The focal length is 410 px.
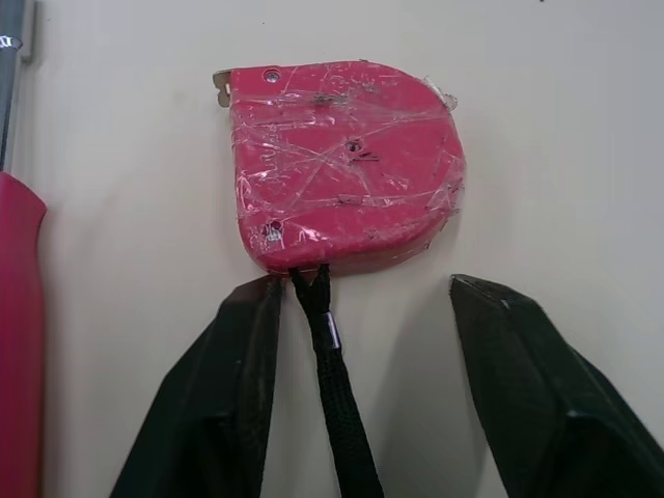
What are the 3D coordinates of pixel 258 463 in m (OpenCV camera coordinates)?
(-0.014, 0.041, 0.078)

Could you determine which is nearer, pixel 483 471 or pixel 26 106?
pixel 483 471

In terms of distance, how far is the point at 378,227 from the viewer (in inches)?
3.64

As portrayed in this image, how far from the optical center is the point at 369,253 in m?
0.094

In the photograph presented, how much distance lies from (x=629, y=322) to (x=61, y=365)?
0.448 feet

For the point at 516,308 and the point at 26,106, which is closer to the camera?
the point at 516,308

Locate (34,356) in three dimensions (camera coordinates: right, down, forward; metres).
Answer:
(-0.067, 0.024, 0.090)

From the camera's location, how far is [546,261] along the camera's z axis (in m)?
0.105

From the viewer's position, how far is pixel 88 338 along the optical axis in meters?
0.098

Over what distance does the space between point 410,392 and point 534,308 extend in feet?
0.108

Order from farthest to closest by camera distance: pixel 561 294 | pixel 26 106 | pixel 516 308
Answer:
pixel 26 106, pixel 561 294, pixel 516 308

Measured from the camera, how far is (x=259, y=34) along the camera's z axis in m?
0.137

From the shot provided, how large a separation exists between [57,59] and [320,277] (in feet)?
0.389

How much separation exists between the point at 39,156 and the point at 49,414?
2.91 inches

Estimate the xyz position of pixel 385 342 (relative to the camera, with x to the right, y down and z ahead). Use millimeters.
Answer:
(13, 22, 97)

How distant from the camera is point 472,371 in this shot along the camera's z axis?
93 millimetres

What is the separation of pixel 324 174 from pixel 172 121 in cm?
5.5

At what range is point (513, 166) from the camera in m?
0.117

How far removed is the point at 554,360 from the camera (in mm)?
65

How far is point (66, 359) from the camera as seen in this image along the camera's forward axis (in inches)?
3.77

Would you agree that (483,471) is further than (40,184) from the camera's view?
No

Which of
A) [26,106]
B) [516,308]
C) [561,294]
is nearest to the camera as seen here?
[516,308]

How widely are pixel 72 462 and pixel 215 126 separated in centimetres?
9.2
